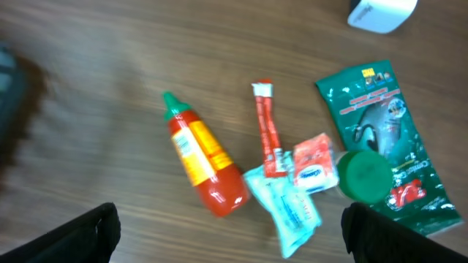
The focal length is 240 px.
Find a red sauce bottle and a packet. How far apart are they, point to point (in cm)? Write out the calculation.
Red sauce bottle: at (213, 172), depth ≈ 29.3 cm
Packet: at (316, 178), depth ≈ 29.8 cm
Gap in the image plane ≈ 12.9 cm
Depth gap = 29.8 − 29.3 = 0.5 cm
Distance = √(gap in the image plane² + depth gap²) = √(12.9² + 0.5²) = 12.9 cm
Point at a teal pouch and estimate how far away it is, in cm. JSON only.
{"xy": [287, 201], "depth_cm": 32.9}
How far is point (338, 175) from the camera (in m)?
0.305
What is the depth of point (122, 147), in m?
0.336
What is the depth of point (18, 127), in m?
0.320
